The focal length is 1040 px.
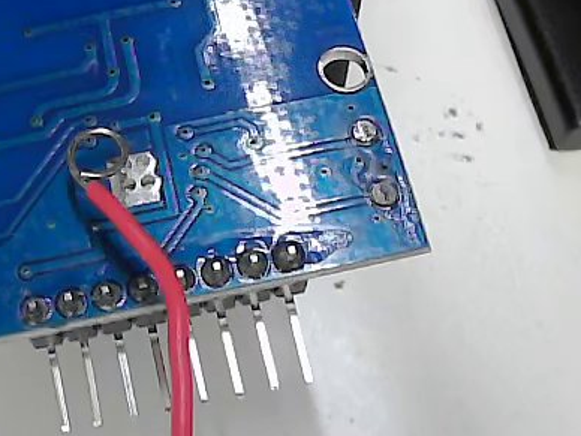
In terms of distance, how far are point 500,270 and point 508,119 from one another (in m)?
0.04

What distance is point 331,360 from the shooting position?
8.61 inches

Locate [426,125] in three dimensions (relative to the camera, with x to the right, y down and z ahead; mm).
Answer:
(32, -22, 242)

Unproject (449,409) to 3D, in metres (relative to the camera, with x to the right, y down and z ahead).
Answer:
(0.034, 0.040, 0.215)

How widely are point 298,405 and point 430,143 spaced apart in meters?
0.07

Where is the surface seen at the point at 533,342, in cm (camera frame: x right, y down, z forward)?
(5.4, 2.7, 22.2)

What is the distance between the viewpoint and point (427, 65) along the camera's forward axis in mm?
249

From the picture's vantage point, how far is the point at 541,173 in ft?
0.78

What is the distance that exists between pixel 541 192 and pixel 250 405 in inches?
3.30

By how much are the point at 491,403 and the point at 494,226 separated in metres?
0.04

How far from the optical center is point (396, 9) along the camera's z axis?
0.836ft

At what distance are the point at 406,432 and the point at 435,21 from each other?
0.340 ft

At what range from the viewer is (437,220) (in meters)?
0.23

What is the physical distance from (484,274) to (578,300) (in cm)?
2.3

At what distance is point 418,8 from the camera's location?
10.05 inches

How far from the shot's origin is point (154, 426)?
21.2 centimetres

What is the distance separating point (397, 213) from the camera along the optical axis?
145 mm

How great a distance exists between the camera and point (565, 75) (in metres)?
0.23
